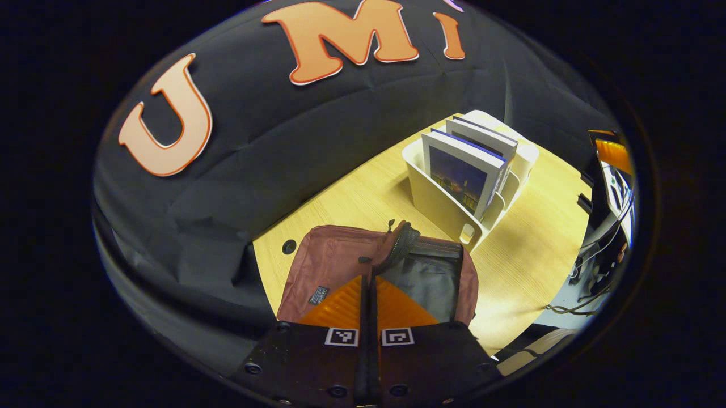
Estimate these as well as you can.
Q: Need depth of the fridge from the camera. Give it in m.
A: This photo doesn't show any fridge.
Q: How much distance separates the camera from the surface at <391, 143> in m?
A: Estimated at 0.650 m.
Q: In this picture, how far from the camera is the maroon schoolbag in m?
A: It's roughly 0.381 m from the lens.
